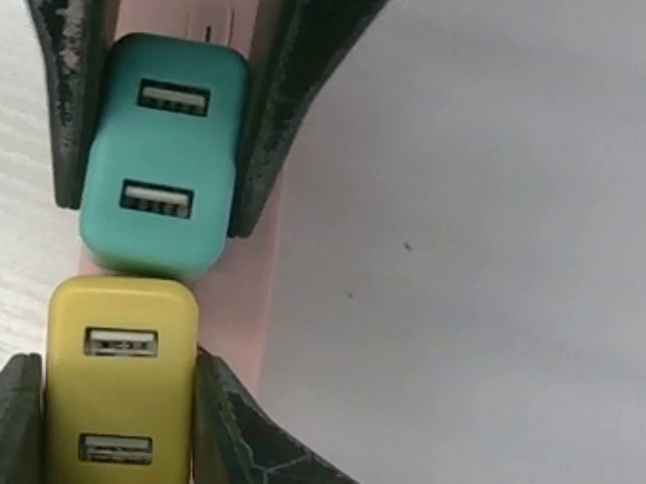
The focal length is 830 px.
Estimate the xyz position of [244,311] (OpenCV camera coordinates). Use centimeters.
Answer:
(-1.9, 1.7, 19.8)

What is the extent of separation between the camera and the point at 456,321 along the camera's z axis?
0.798 ft

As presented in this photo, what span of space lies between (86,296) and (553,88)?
0.158 metres

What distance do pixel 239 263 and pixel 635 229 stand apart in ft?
0.385

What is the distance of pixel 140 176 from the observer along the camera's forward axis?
5.50 inches

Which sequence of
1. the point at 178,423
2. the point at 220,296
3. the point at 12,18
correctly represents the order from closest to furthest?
the point at 178,423 < the point at 220,296 < the point at 12,18

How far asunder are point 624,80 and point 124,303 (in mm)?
169

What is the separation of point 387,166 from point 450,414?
7.2cm

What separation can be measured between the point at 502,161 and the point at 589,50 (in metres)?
0.037

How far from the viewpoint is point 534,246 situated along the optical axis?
24.7 centimetres

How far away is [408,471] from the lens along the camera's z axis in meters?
0.243

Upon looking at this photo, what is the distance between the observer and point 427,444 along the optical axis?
9.58 inches

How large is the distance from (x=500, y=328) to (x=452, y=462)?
0.131 ft

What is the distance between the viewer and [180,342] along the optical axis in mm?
137

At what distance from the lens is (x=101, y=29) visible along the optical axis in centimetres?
12.2

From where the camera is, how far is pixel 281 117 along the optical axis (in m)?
0.135

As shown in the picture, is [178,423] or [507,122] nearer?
[178,423]

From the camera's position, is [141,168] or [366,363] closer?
[141,168]

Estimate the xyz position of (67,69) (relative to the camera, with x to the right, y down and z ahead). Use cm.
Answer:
(-3.9, -2.7, 12.4)

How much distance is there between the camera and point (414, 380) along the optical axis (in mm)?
242

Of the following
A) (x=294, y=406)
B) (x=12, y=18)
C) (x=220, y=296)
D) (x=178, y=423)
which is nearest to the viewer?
(x=178, y=423)

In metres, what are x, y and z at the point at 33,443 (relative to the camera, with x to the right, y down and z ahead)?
(-0.035, 0.025, 0.096)
